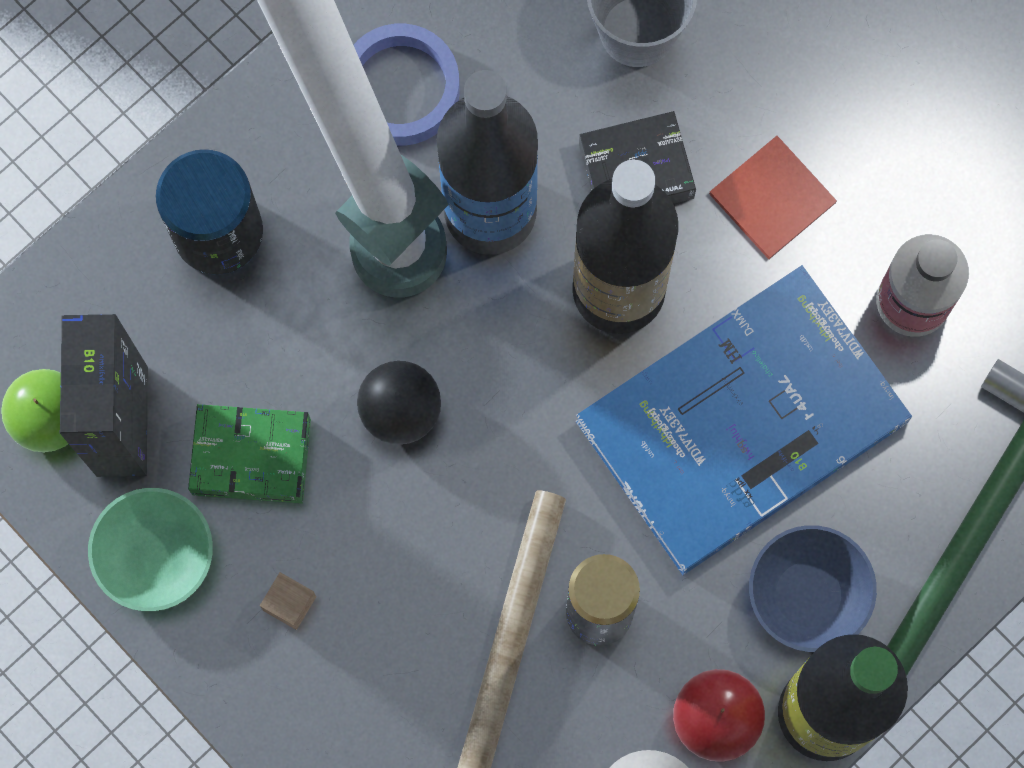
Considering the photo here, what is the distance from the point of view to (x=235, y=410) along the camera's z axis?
2.116 meters

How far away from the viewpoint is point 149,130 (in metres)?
2.976

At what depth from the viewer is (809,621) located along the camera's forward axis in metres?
2.102

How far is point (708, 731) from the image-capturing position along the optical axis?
2.027 m

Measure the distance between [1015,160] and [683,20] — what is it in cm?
29.8

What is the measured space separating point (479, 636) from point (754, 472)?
253 millimetres

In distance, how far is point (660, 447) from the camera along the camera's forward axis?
2.111m

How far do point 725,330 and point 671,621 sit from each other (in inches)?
9.30

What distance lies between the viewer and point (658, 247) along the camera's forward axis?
1964mm

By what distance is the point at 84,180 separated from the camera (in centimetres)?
296.4

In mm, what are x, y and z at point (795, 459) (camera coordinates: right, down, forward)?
(224, 60, 2109)

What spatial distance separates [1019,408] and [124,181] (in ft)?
2.459

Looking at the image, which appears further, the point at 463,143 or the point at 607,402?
the point at 607,402

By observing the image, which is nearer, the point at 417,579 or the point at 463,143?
the point at 463,143

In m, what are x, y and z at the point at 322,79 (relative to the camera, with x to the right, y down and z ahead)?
(-0.128, -0.205, 1.794)

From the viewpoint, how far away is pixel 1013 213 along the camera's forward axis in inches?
85.78
